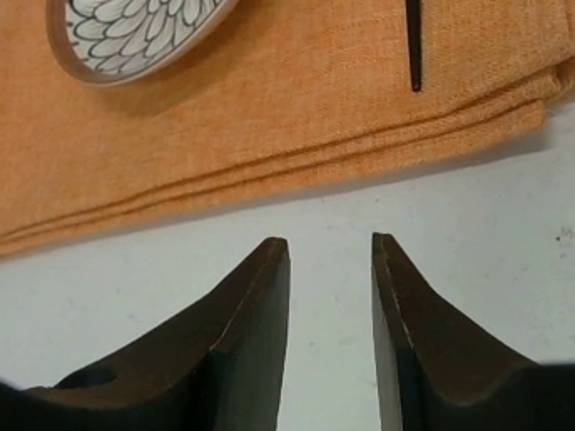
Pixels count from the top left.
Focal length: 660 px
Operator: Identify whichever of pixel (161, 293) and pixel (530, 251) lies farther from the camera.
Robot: It's pixel (161, 293).
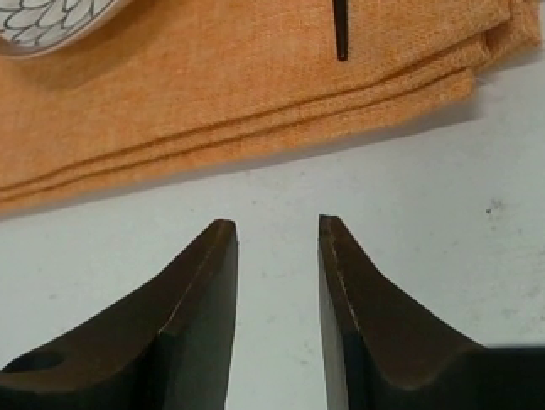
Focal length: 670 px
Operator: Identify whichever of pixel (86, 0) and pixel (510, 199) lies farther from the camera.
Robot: It's pixel (86, 0).
